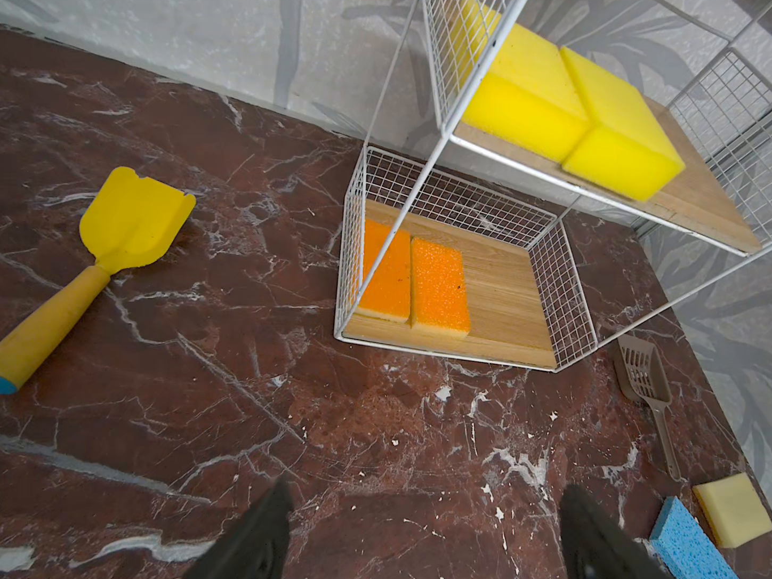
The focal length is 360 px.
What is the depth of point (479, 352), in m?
0.438
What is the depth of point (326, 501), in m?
0.304
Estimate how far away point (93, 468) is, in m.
0.252
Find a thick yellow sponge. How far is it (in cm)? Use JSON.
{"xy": [730, 500], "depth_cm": 49.6}
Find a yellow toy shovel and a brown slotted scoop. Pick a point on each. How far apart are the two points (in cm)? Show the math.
Yellow toy shovel: pixel (133, 220), depth ~ 32.7 cm
Brown slotted scoop: pixel (637, 355), depth ~ 58.1 cm
Difference across the image ~ 62.8 cm
Depth difference = 58.1 - 32.7 = 25.4 cm
Total distance = sqrt(difference across the image**2 + depth difference**2) = sqrt(62.8**2 + 25.4**2) = 67.7 cm
